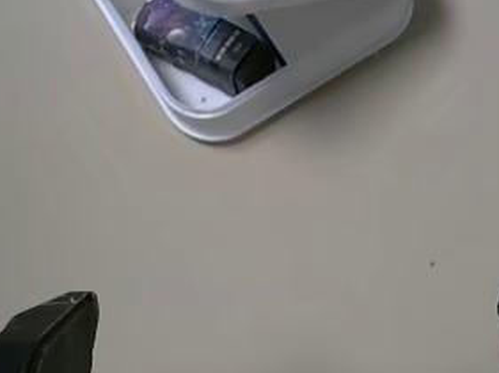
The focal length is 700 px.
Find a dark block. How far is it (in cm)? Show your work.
Pixel: (205, 39)
Endpoints: (139, 14), (265, 77)
Size in the image = sqrt((265 - 139)**2 + (77 - 14)**2) = 141 px
Real size ~ 4.6 cm
Distance from the camera = focal length * real size / size in the image = 700 * 4.6 / 141 = 22.8 cm
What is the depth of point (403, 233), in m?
0.201
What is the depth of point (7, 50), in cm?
24.0
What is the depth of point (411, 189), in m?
0.203
